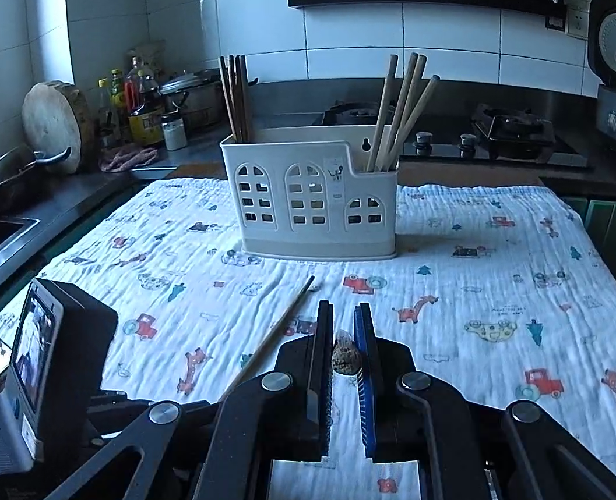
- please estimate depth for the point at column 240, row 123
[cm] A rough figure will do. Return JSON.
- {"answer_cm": 40}
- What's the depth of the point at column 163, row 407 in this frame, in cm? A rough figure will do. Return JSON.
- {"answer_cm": 7}
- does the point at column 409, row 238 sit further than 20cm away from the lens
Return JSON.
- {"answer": true}
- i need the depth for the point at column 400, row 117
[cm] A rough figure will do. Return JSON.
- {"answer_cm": 30}
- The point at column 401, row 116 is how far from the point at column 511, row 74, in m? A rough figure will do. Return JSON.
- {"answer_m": 0.98}
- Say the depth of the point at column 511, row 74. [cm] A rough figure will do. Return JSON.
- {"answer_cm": 94}
